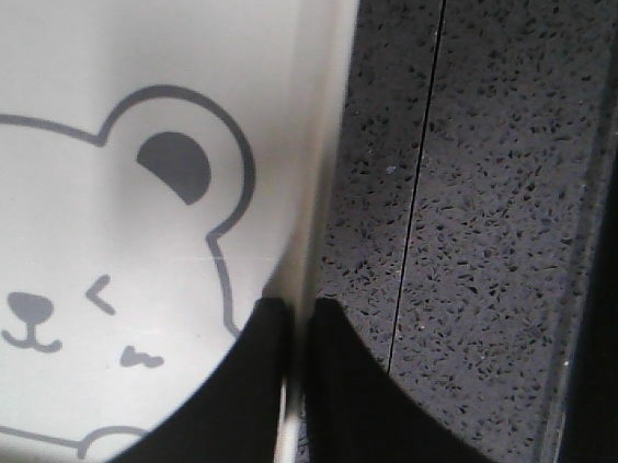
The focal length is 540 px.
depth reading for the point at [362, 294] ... 21 cm
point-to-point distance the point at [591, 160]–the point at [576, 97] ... 2 cm
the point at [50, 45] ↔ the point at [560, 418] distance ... 20 cm
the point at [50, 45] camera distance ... 12 cm
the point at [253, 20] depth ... 11 cm
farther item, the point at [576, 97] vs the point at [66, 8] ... the point at [576, 97]
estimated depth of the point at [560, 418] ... 21 cm
